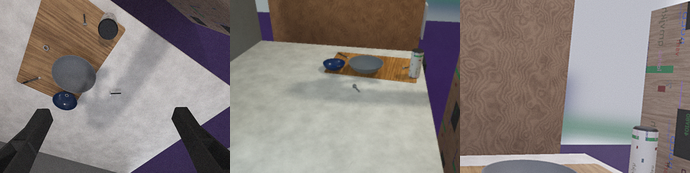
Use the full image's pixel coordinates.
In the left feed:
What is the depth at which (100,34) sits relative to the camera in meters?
0.347

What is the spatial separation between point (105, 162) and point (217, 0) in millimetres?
1146

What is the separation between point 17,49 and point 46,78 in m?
0.148

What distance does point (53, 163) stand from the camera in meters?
0.915

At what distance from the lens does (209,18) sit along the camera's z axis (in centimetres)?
83.7

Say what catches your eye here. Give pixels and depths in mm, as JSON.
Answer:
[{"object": "nut", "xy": [45, 48], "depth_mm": 495}, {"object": "pen", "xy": [31, 80], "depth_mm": 571}, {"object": "bowl", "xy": [74, 74], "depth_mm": 562}, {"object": "bolt", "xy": [84, 19], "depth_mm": 438}, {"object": "can", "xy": [108, 26], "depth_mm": 337}]

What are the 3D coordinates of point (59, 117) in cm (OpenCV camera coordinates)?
(-30.5, 17.0, 72.5)

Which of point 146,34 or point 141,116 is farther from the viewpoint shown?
point 141,116

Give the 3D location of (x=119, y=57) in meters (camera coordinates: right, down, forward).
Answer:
(0.017, -0.114, 0.531)

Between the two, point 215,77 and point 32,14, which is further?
point 215,77

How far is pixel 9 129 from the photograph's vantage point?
773 mm

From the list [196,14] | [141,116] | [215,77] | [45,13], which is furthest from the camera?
[196,14]

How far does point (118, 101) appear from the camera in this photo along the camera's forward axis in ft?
2.178

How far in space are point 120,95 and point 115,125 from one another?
8.74 inches

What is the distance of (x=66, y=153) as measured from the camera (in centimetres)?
93.8

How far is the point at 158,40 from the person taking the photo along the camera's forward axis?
494mm

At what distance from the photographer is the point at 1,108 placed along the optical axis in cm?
67.5

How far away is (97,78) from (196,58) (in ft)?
4.512
